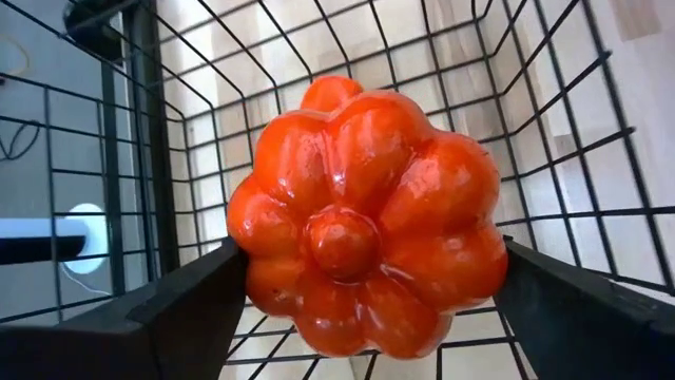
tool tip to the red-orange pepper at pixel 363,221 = 1 inch.
